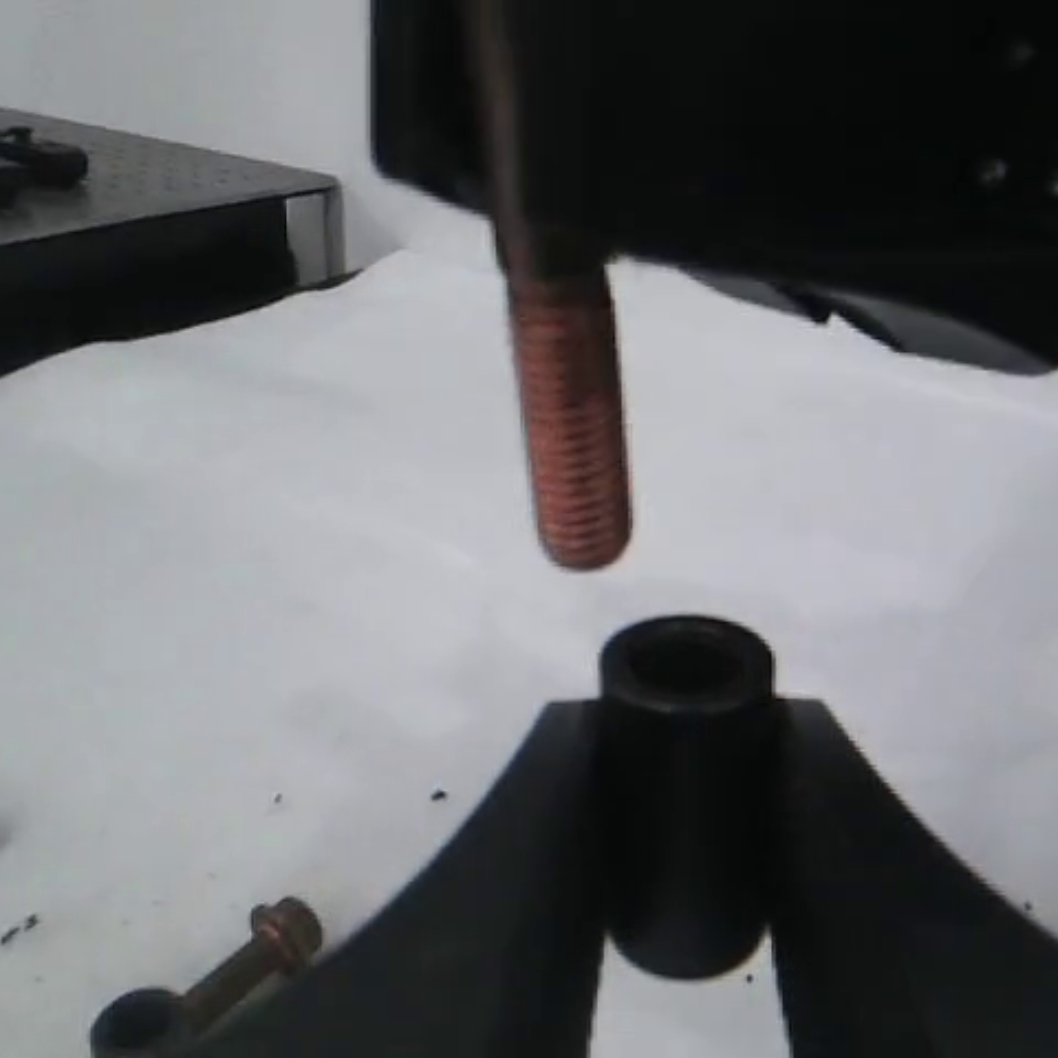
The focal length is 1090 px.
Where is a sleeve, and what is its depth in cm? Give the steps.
Position in the image: (688, 851)
Edge pixels: (677, 979), (695, 616)
Apparent size = √((695 − 677)² + (979 − 616)²) = 363 px
True size ≈ 3.6 cm
Depth = focal length × true size ÷ apparent size = 1090 × 3.6 ÷ 363 = 10.8 cm
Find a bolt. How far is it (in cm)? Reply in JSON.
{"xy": [565, 419], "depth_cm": 9.3}
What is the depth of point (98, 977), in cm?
26.2
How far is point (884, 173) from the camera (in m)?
0.10
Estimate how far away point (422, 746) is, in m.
0.35
